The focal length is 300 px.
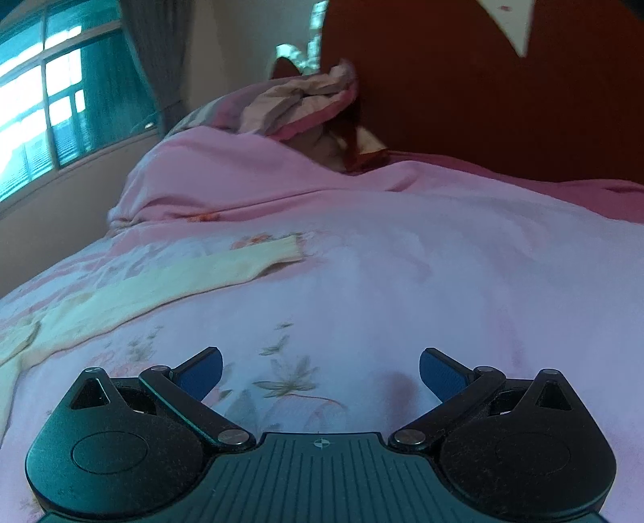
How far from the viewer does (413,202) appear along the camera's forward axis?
40.8 cm

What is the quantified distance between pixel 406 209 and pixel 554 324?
0.267 m

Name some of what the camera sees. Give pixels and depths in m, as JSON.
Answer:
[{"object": "bunched pink blanket", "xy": [209, 177], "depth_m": 0.530}, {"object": "dark red headboard", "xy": [483, 88], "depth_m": 0.412}, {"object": "bare bedspread", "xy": [423, 281], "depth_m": 0.234}]

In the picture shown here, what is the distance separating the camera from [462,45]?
15.31 inches

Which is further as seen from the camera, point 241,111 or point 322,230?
point 241,111

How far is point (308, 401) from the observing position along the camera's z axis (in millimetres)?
153

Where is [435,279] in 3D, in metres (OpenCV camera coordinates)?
(0.092, 0.001, 0.234)

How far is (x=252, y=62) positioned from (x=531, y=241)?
1.541m

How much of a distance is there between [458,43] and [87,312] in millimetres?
749

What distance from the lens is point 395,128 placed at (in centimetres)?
64.3

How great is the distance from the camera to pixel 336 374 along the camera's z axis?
6.59 inches

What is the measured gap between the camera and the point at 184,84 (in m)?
1.393

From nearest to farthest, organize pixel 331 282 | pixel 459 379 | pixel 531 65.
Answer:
pixel 459 379
pixel 331 282
pixel 531 65

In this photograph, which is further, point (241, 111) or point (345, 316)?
point (241, 111)

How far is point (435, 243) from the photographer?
0.291 m

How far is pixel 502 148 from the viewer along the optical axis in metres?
0.444

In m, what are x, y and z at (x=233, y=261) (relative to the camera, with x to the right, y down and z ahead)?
(-0.108, -0.020, 0.352)

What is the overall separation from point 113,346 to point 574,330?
37.5 centimetres
